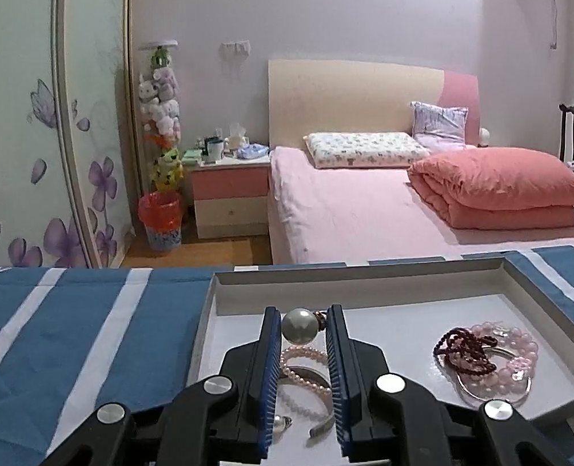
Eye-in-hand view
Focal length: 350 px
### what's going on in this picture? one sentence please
a black gripper is held over a white tray with bracelets and beaded jewellery in it, with a bedroom with a pink bed in the background.

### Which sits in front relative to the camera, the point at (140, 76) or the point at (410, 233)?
point at (410, 233)

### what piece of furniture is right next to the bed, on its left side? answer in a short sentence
a small nightstand with bottles on top is next to the bed.

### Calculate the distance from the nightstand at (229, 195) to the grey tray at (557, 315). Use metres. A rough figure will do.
1.8

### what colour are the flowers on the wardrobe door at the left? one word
purple

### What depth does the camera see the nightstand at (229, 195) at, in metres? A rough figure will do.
2.0

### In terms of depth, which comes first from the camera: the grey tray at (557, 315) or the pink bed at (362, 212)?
grey tray

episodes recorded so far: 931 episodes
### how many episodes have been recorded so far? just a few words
931 episodes

